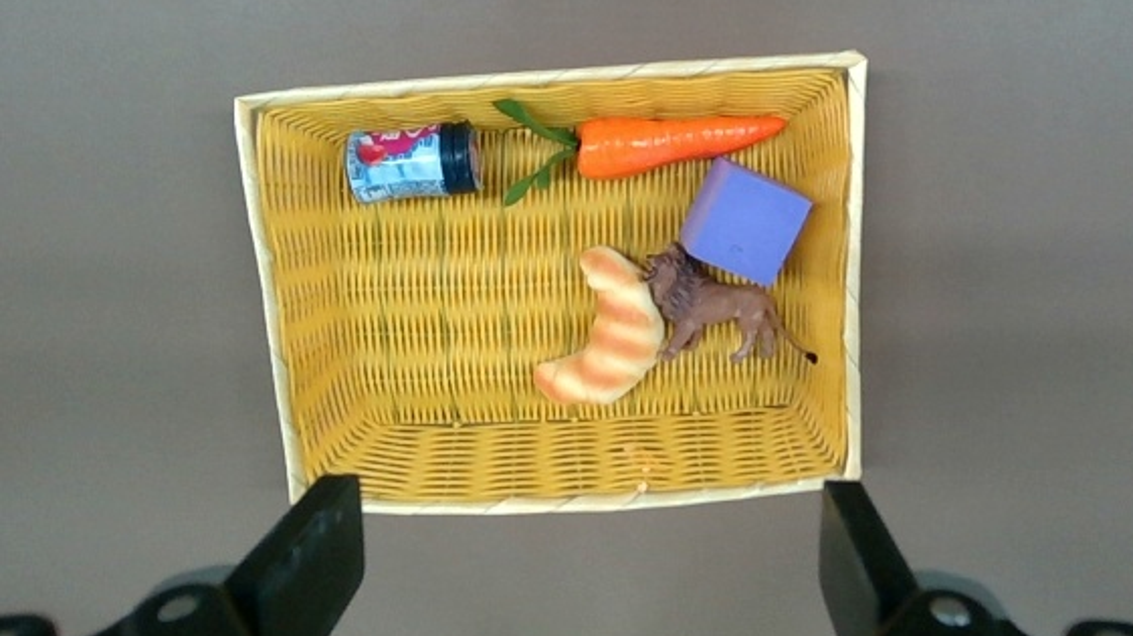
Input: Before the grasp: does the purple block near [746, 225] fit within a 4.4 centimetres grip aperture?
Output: Nope
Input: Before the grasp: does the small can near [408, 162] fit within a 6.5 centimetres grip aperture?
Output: Yep
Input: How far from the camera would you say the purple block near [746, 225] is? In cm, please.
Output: Around 49.5 centimetres.
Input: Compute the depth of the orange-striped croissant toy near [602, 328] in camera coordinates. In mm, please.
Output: Its depth is about 545 millimetres.
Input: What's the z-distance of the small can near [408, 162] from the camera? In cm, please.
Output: Close to 49.4 centimetres.
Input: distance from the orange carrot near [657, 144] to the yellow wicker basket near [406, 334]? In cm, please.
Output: I get 23.1 centimetres.
